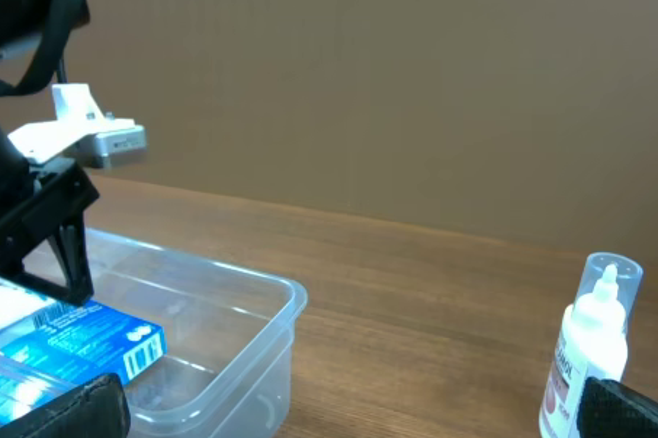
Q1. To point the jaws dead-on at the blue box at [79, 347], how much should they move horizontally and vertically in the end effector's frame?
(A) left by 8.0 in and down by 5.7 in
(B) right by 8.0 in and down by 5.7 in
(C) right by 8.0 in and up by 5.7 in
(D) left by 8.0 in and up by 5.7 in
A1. A

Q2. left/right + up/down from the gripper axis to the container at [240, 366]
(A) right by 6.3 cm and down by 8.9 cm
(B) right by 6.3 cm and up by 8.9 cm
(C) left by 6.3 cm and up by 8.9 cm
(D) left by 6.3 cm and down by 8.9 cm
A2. D

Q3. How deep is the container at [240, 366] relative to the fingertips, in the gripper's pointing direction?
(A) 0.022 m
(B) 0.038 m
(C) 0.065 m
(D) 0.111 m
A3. D

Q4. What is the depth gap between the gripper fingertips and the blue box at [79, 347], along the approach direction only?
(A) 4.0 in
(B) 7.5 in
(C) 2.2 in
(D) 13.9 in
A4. B

